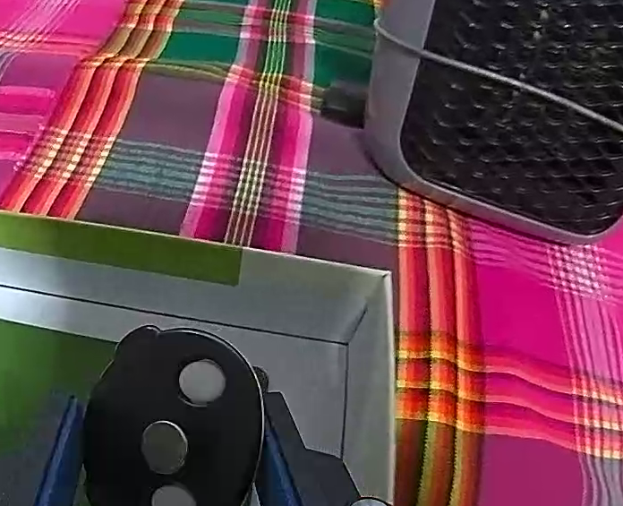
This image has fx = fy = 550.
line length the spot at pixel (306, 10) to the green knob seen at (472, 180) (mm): Green knob not visible
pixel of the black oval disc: (175, 448)
